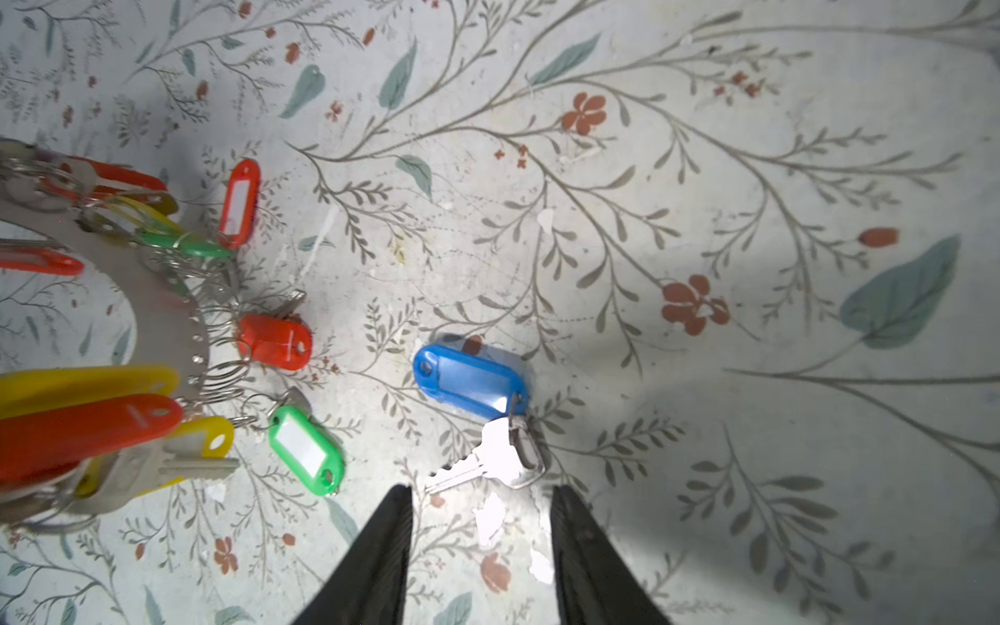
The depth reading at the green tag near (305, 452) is 16 cm.
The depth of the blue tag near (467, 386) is 14 cm.
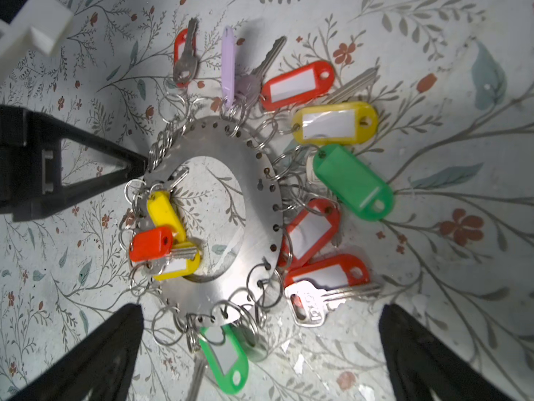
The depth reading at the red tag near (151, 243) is 19 cm.
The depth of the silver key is 14 cm.
